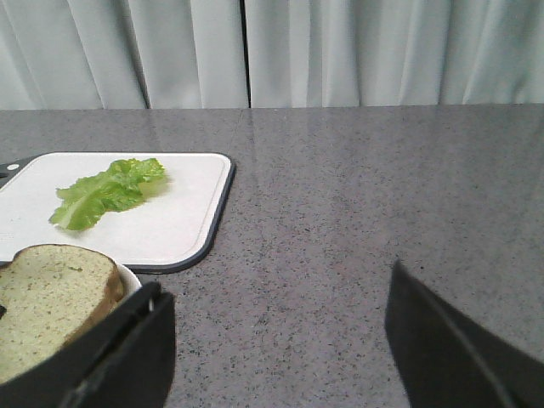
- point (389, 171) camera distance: 57 cm
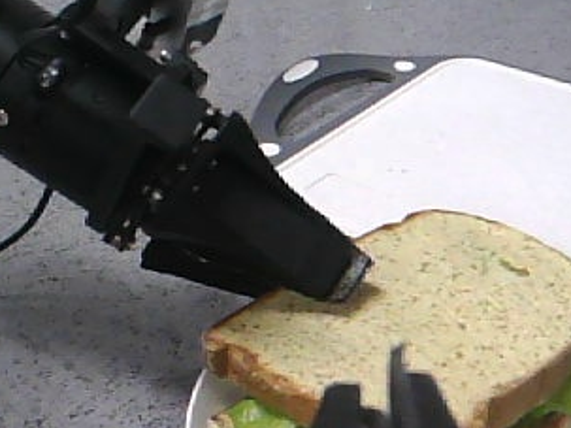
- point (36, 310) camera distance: 48 cm
